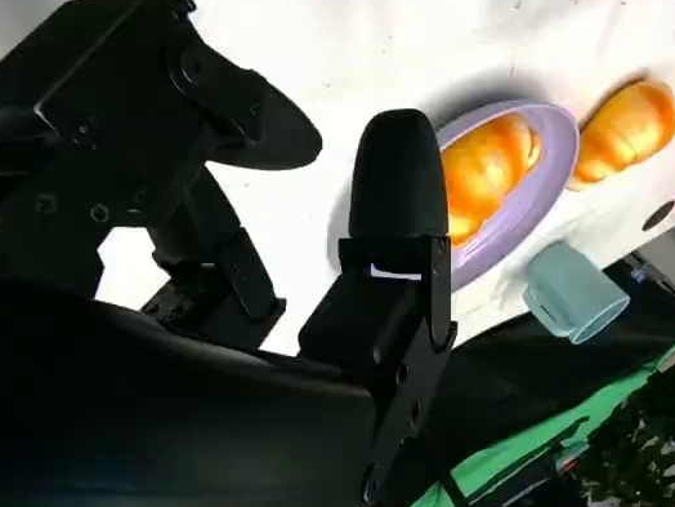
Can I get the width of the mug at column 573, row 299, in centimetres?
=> approx. 11.0 cm
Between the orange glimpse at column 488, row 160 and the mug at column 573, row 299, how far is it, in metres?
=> approx. 0.280 m
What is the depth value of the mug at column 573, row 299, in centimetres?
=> approx. 52.3 cm
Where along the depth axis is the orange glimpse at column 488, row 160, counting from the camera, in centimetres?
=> approx. 29.6 cm
